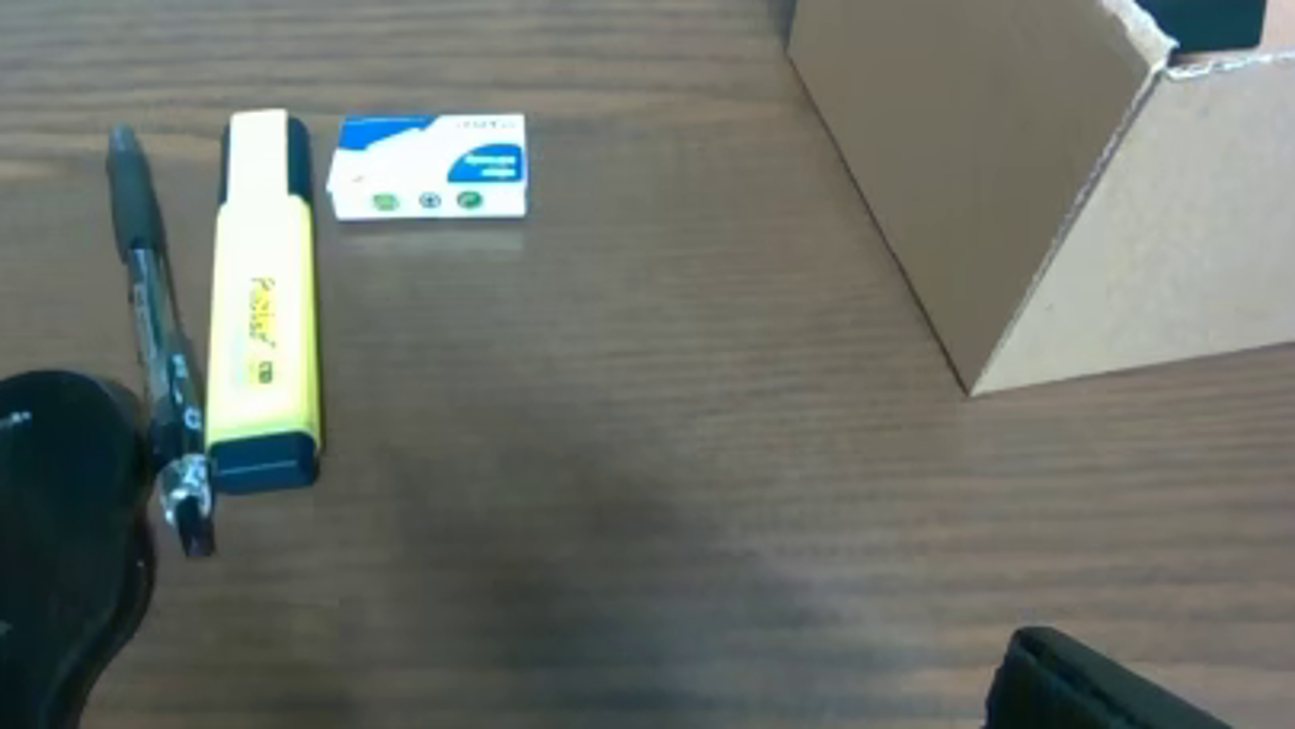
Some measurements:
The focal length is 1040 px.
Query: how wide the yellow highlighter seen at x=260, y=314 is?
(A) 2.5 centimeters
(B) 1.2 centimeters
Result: A
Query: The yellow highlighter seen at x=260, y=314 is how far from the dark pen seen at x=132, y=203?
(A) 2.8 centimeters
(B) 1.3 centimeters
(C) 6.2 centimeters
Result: C
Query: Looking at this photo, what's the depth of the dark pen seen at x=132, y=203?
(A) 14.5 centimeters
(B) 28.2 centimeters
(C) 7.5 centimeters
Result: B
